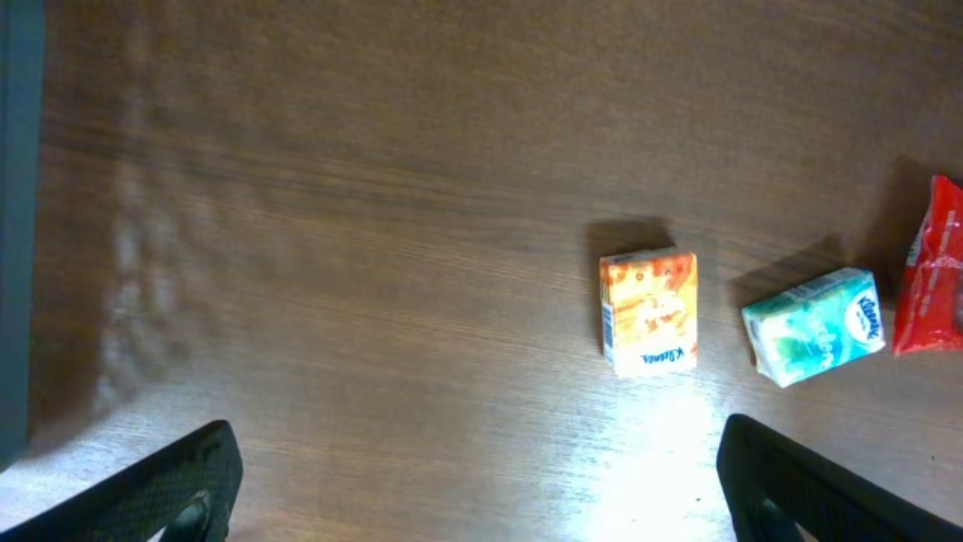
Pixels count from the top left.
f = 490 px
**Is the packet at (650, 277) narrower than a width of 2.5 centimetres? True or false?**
false

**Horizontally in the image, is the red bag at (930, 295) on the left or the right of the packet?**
right

